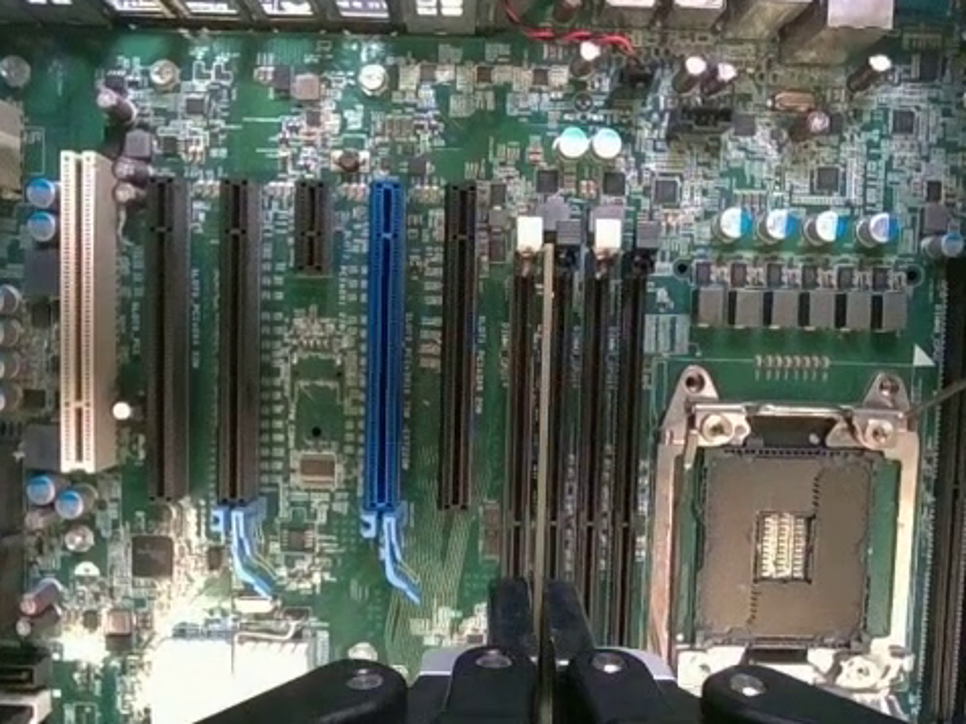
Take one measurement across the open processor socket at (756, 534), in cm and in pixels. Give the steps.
Physical size ≈ 7.6 cm
Edge pixels: (651, 531), (911, 540)
Apparent size = √((911 - 651)² + (540 - 531)²) = 260 px
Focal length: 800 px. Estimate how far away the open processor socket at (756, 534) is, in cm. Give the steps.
Depth = focal length · physical size / apparent size = 800 · 7.6 / 260 = 23.4 cm
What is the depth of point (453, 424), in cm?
22.0
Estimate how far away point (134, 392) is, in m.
0.224
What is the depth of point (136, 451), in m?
0.226
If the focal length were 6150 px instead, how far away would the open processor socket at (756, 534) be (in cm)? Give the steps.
Depth = focal length · physical size / apparent size = 6150 · 7.6 / 260 = 179.8 cm
